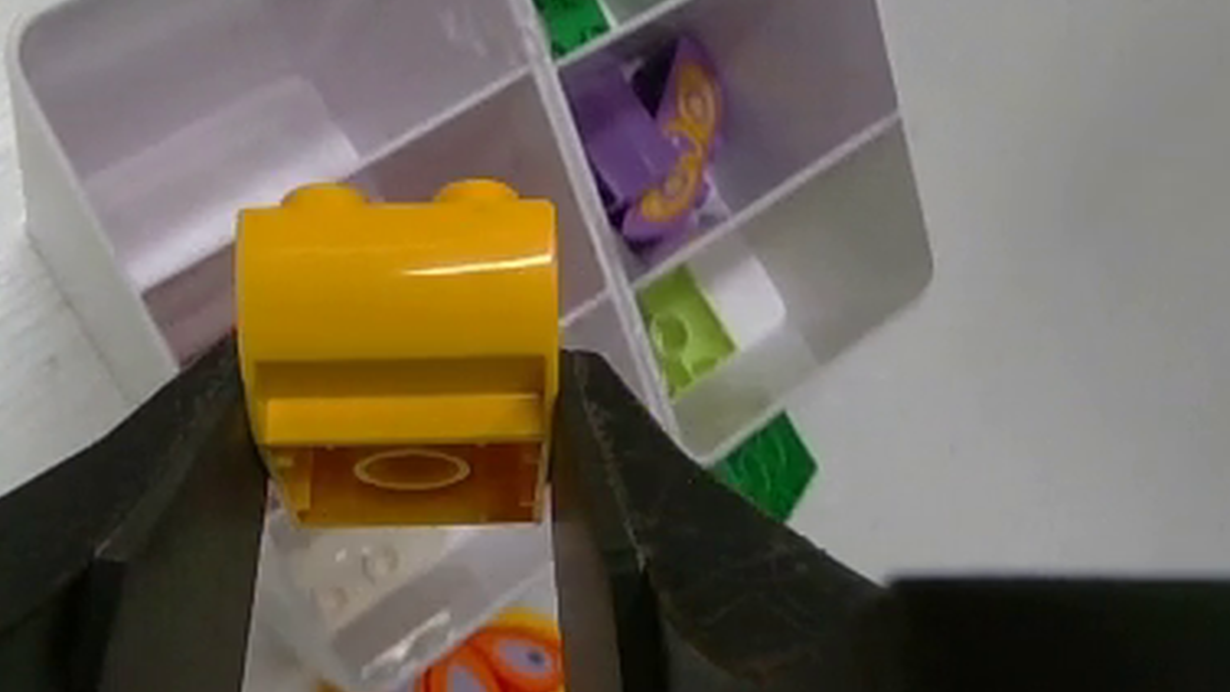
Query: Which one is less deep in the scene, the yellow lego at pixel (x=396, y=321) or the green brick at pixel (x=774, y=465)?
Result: the yellow lego
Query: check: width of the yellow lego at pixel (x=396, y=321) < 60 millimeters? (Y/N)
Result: Y
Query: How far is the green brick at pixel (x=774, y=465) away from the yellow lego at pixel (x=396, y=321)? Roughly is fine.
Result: 254 millimeters
